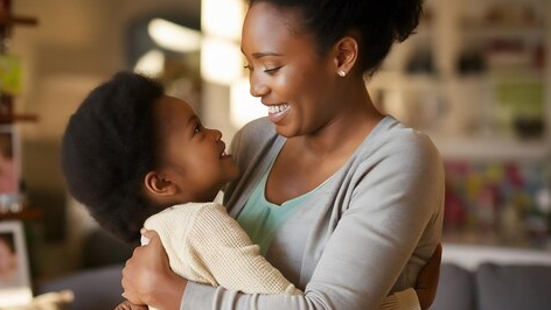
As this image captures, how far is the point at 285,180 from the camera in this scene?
1476 millimetres

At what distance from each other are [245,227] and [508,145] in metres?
4.70

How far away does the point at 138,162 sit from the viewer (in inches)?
56.5

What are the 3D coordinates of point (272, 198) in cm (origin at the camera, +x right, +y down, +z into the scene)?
(0, 7, 146)

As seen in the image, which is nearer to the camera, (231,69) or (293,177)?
(293,177)

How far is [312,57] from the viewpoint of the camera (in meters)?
1.34

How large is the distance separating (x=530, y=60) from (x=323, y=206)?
4925 millimetres

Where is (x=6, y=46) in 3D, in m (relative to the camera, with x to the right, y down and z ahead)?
(-0.89, -0.36, 2.95)

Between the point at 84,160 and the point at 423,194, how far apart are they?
0.54 metres

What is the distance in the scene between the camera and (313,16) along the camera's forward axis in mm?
1324

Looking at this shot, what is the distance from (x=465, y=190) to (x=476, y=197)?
92 mm

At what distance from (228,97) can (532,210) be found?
223 centimetres

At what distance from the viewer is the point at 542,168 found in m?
6.02

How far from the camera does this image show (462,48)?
20.0ft

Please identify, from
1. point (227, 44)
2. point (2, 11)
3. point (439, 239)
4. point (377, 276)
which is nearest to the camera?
point (377, 276)

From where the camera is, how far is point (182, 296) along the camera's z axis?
125cm

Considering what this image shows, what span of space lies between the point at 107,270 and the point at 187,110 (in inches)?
70.6

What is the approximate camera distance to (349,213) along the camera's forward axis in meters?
1.27

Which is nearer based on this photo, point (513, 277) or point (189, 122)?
point (189, 122)

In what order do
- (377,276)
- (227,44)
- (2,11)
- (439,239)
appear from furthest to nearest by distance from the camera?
(227,44), (2,11), (439,239), (377,276)

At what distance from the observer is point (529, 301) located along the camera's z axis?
3004 mm

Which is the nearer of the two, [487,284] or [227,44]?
[487,284]

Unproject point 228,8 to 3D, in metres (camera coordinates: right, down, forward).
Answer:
(-0.28, -0.87, 5.29)
